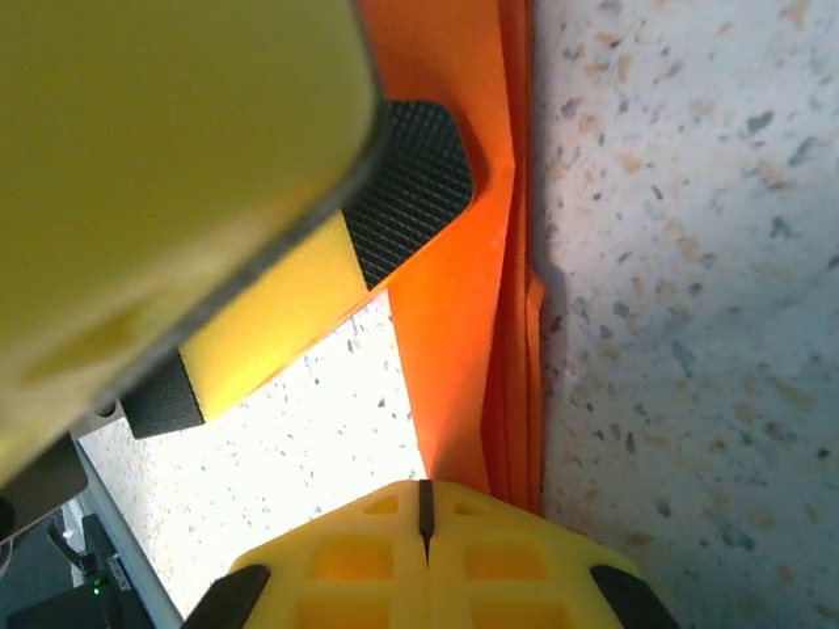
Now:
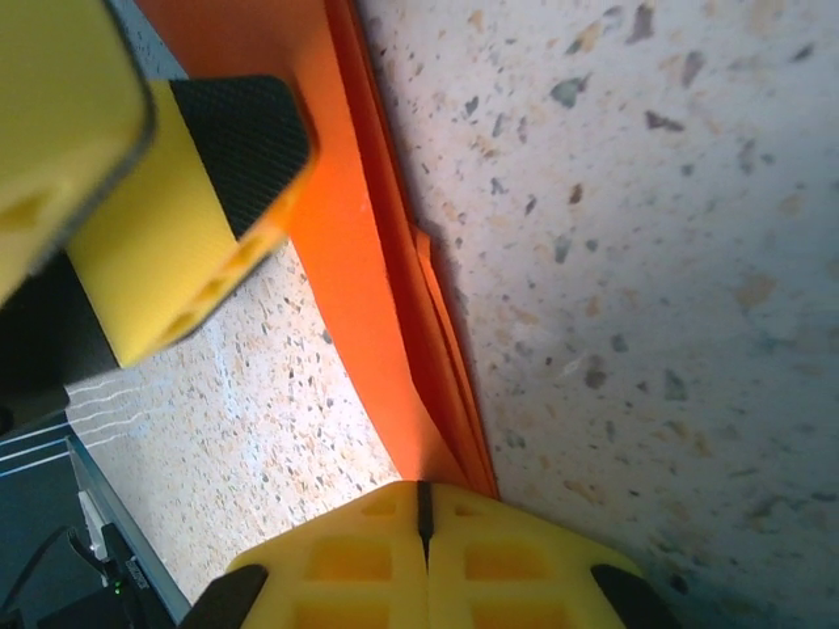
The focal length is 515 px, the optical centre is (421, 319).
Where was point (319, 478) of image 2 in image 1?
hidden
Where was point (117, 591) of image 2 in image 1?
[95, 591]
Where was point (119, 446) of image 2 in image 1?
[119, 438]
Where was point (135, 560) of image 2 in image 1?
[118, 558]
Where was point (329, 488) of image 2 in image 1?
hidden
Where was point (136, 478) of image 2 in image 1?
[135, 475]
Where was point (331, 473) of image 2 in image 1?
hidden
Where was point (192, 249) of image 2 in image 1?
[324, 255]
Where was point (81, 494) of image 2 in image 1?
hidden
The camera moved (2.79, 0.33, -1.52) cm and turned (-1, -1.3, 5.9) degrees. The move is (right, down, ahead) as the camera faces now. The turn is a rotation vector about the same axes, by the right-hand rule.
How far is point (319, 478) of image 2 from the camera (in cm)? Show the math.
In image 1: hidden, so can't triangulate
Depth: about 13.1 cm
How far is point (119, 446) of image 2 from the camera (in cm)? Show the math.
In image 1: (119, 438)
Lens distortion: small
With the camera's turn undone = (119, 438) rotated by (1, 1.3, -5.9) degrees = (149, 456)
Disparity in x = 149 - 119 = 30 px
Pixels from centre = 149 - 421 = -272 px
Depth = (focal length * move right - pixels from centre * move ahead) / disparity = (515 * 2.79 - (-272) * (-1.52)) / 30 = (1436.85 - 413.44) / 30 = 1023.41 / 30 = 34.1 cm
